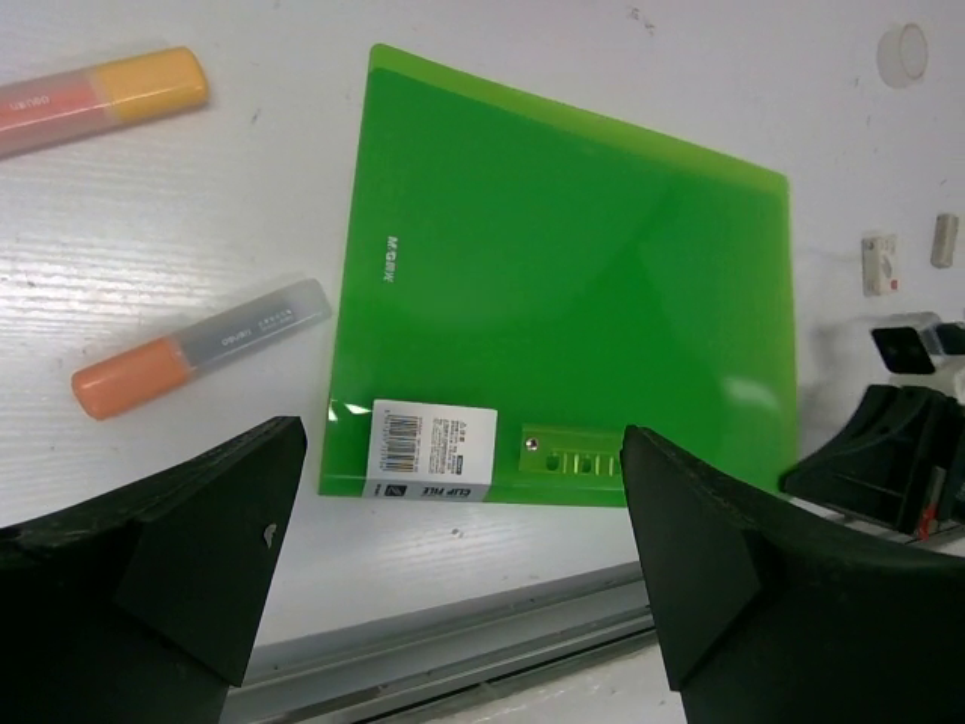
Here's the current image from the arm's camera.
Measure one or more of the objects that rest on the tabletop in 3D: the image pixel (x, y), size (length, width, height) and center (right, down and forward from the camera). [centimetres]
- orange and gray tube: [119, 383]; [11.6, 2.3, 1.8]; [-12.8, -0.9, 28.0] cm

